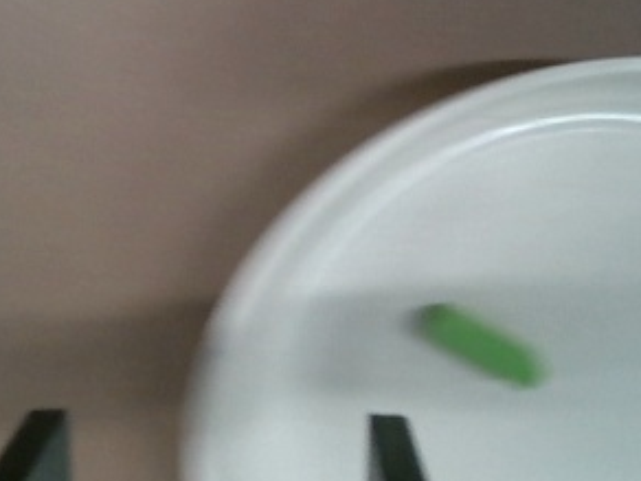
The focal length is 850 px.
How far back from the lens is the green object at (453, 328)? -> 217 millimetres
